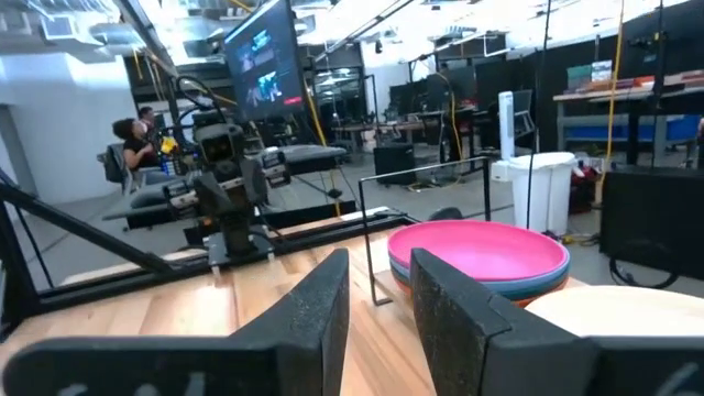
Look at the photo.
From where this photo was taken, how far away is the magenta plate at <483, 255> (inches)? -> 17.8in or so.
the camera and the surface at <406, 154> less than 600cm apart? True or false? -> True.
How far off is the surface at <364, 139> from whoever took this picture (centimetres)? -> 513.6cm.
